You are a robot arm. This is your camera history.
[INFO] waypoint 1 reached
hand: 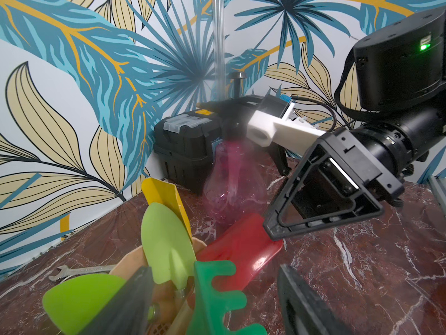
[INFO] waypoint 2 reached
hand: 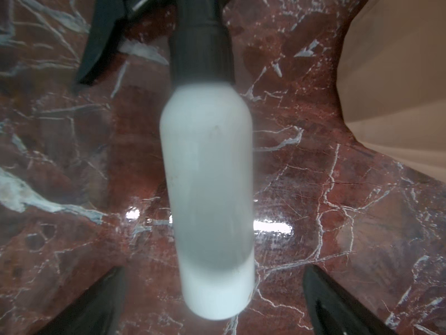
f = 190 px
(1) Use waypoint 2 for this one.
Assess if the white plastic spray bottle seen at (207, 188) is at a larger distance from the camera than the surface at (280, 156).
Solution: Nope.
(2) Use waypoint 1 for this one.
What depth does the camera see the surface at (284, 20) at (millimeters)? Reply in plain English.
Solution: I'd say 627mm.
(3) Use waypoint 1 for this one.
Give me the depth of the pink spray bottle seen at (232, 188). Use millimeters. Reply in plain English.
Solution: 409mm, roughly.
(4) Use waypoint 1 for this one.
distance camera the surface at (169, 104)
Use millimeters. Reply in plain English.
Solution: It's roughly 638mm from the lens.
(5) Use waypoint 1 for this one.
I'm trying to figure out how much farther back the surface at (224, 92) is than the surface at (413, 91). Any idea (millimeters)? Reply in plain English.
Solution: Depth difference is 685mm.
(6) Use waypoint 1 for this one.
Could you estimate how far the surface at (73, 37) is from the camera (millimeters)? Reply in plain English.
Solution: Somewhere near 383mm.
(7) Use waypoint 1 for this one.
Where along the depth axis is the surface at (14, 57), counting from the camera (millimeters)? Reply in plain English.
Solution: The camera is 317mm from the surface at (14, 57).
